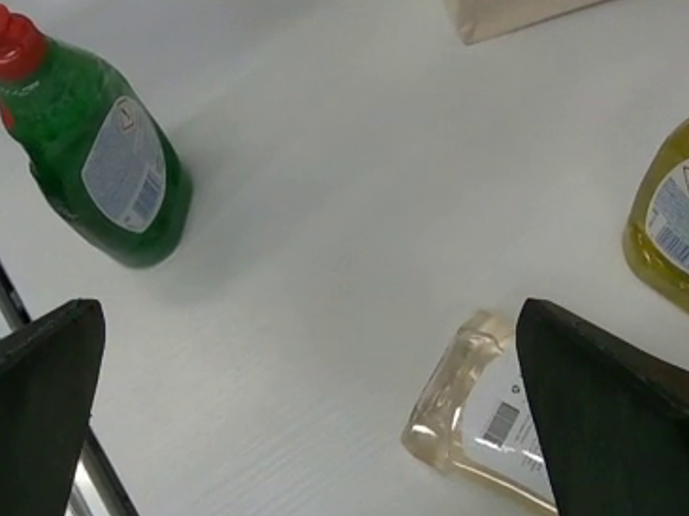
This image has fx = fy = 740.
* **distance from camera to the red cap seen at (x=10, y=46):** 32.6 cm
* **axial distance tip to the bottle seen at (x=106, y=166):** 19.9 cm
* **the bottle seen at (x=106, y=166) side-to-side offset:** 11.1 cm left
